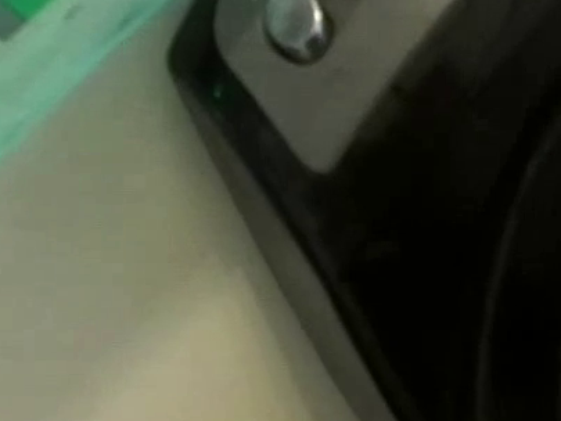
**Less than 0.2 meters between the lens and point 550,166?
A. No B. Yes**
B

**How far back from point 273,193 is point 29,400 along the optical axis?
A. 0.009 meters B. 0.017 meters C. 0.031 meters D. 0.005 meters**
C

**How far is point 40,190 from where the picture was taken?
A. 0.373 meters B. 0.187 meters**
B

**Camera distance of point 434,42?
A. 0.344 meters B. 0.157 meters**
B

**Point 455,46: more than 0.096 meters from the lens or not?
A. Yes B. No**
A

